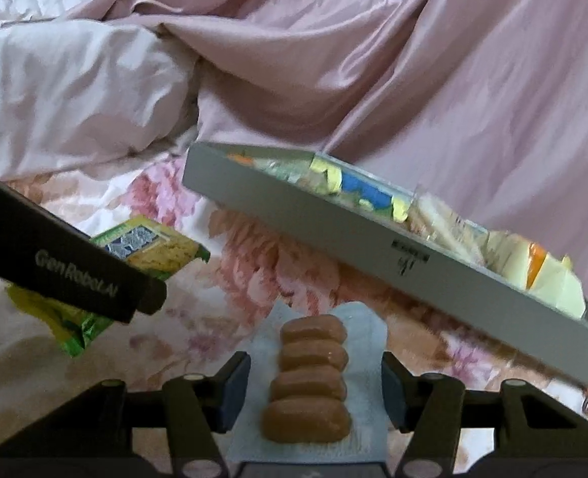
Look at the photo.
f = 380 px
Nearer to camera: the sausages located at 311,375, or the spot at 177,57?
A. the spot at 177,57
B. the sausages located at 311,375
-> B.
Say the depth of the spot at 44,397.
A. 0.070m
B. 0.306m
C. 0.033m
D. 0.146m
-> D.
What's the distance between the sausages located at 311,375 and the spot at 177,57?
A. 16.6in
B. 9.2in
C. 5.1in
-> A.
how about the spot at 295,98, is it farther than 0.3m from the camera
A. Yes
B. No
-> A.
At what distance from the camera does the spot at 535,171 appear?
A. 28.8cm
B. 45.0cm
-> B.
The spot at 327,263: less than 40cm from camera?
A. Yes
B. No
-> A.
